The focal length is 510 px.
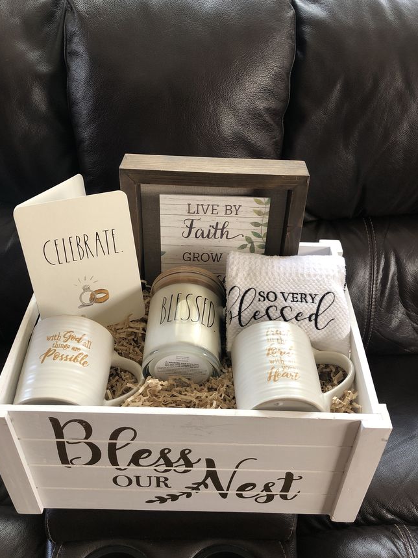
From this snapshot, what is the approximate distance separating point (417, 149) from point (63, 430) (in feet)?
2.87

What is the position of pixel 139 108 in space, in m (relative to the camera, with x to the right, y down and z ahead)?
(-0.13, -0.33, 0.98)

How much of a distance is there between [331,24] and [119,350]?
0.76 metres

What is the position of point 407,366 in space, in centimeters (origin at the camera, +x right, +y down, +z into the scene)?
(45, 20, 116)

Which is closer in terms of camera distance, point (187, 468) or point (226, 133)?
point (187, 468)

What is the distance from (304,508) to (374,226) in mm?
664

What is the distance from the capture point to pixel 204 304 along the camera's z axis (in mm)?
746

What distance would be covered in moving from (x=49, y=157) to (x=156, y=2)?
372 millimetres

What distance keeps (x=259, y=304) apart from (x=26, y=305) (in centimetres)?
60

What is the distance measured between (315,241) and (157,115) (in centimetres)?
44

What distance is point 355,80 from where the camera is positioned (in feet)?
3.31

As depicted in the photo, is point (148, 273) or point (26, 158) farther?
point (26, 158)

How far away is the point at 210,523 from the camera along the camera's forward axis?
0.85m

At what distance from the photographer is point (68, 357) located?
661mm

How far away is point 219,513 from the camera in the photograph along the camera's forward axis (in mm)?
850

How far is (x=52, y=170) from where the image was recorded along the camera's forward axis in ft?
3.57

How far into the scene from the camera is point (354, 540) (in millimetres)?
873

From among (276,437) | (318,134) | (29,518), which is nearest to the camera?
(276,437)

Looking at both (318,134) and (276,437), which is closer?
(276,437)

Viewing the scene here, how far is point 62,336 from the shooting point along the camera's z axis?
681 millimetres

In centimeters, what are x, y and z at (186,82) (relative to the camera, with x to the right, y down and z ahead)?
(-4, -37, 97)

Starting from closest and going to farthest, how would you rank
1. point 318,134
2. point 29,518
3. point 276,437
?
point 276,437, point 29,518, point 318,134

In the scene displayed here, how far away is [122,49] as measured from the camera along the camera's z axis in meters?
0.96
